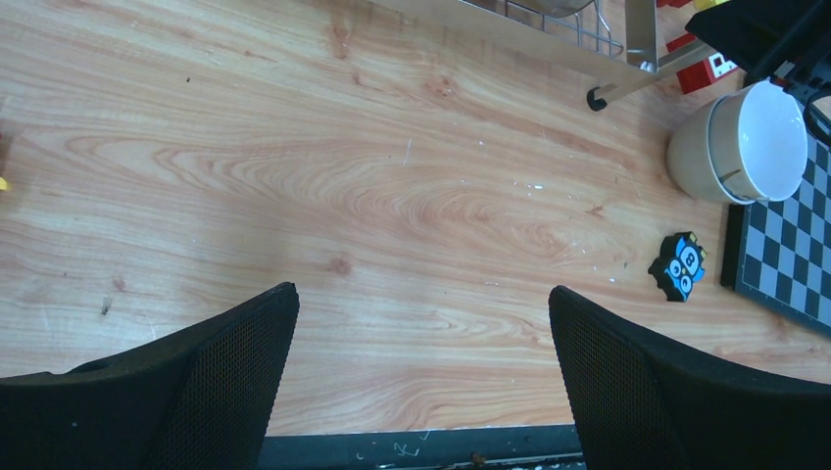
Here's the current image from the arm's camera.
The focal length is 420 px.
[INFO] the white bowl @ (691, 168) left-right relation to gripper: Right.
[INFO] fingertips to the white bowl @ (691, 168) along approach axis: 258 millimeters.
